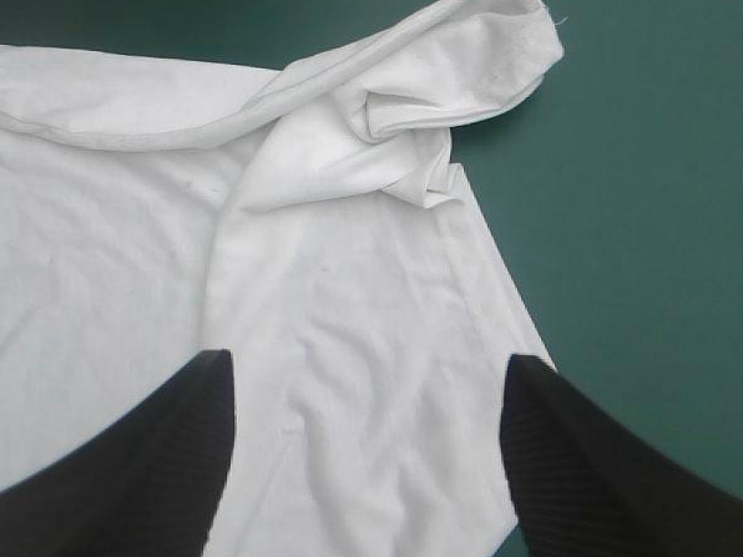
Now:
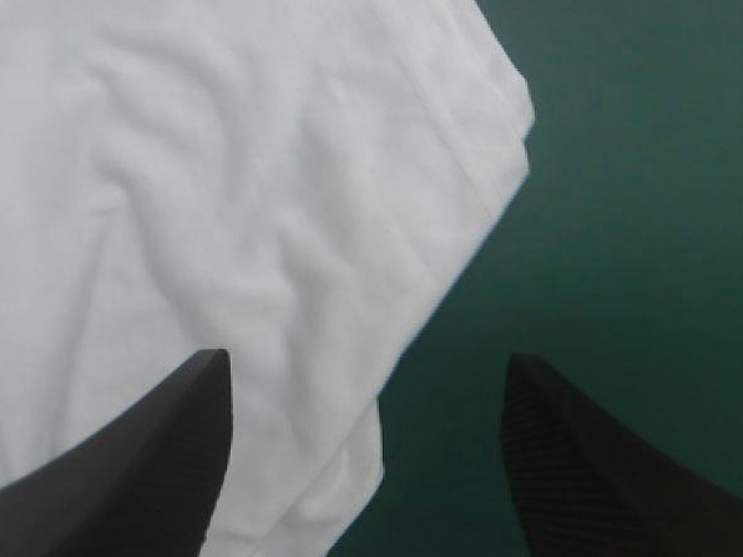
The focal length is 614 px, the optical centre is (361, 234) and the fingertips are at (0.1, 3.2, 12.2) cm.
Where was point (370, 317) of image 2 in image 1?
[457, 541]
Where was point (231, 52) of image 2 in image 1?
[385, 342]
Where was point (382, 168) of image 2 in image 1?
[473, 431]
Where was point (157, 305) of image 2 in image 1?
[309, 506]
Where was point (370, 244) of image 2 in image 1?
[462, 485]
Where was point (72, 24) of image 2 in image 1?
[295, 312]
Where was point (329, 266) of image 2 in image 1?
[433, 495]
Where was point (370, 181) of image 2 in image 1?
[466, 439]
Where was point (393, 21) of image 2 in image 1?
[486, 337]
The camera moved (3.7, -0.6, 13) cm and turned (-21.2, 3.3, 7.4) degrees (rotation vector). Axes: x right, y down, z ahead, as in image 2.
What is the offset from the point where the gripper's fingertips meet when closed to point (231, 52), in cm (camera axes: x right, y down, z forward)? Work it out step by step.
Match in image 1: (385, 342)
Lens distortion: small
With the camera's turn undone = (385, 342) rotated by (21.2, -3.3, -7.4) degrees = (348, 111)
Disparity in x = 348 - 231 = 117 px
Pixels from centre = 348 - 361 = -13 px
Depth = (focal length * move right - pixels from centre * move ahead) / disparity = (614 * 3.7 - (-13) * 13) / 117 = (2271.8 - (-169)) / 117 = 2440.8 / 117 = 20.9 cm
Right of the camera = (x - centre x) * depth / focal length = (231 - 361) * 20.9 / 614 = -4.4 cm
Down from the camera = (y - centre y) * depth / focal length = (52 - 234) * 20.9 / 614 = -6.2 cm
From the fingertips = (right, down, depth) - fingertips = (-4.4, -6.2, 20.9) - (0.1, 3.2, 12.2) = (-4.5, -9.4, 8.7) cm
Between the fingers? no
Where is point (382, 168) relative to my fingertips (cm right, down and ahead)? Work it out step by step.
Match in image 1: (473, 431)
Lens distortion: small
With the camera's turn undone = (473, 431) rotated by (21.2, -3.3, -7.4) degrees = (441, 184)
Disparity in x = 441 - 382 = 59 px
Pixels from centre = 441 - 361 = 80 px
Depth = (focal length * move right - pixels from centre * move ahead) / disparity = (614 * 3.7 - 80 * 13) / 59 = (2271.8 - 1040) / 59 = 1231.8 / 59 = 20.9 cm
Right of the camera = (x - centre x) * depth / focal length = (382 - 361) * 20.9 / 614 = 0.7 cm
Down from the camera = (y - centre y) * depth / focal length = (168 - 234) * 20.9 / 614 = -2.2 cm
From the fingertips = (right, down, depth) - fingertips = (0.7, -2.2, 20.9) - (0.1, 3.2, 12.2) = (0.6, -5.4, 8.7) cm
Between the fingers? no
